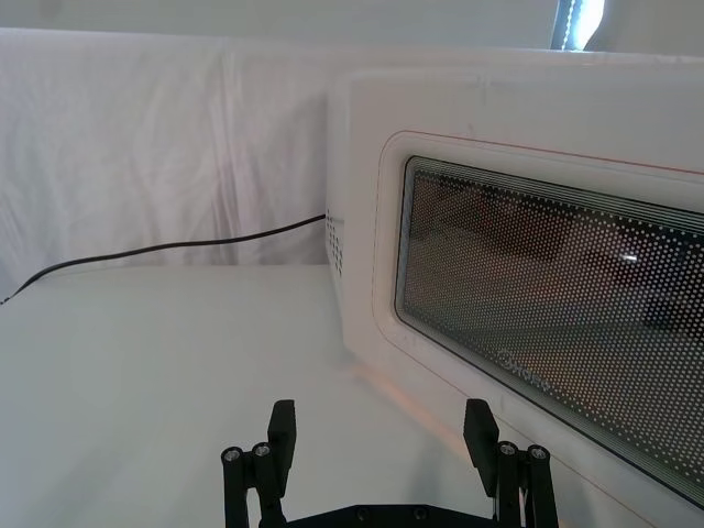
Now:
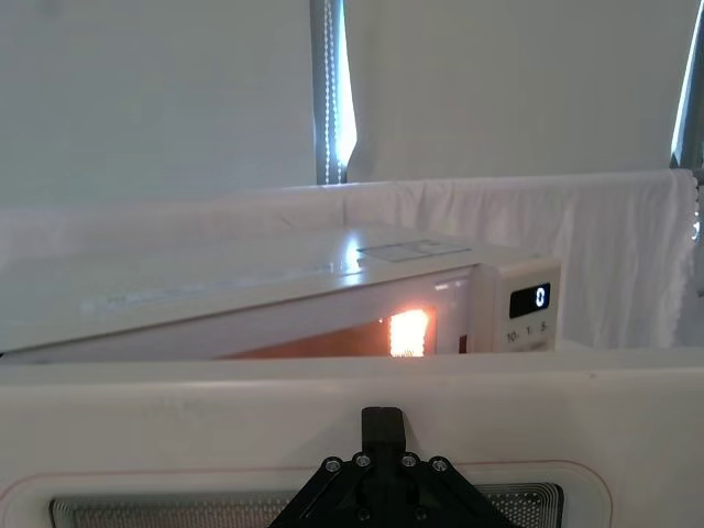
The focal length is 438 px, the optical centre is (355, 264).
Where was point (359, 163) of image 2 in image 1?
[599, 41]
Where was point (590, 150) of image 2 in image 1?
out of view
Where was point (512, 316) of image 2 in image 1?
out of view
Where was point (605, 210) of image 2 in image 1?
out of view
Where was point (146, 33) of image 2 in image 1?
out of view
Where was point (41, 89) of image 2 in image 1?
out of view
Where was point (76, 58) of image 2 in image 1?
out of view
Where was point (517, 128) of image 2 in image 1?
out of view
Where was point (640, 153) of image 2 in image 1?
out of view
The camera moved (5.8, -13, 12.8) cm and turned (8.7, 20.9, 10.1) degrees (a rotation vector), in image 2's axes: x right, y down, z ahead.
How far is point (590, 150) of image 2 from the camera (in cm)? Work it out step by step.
In image 1: out of view, so can't triangulate
Depth: about 112.7 cm
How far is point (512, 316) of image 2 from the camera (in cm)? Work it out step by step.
In image 1: out of view, so can't triangulate
Depth: about 36.0 cm
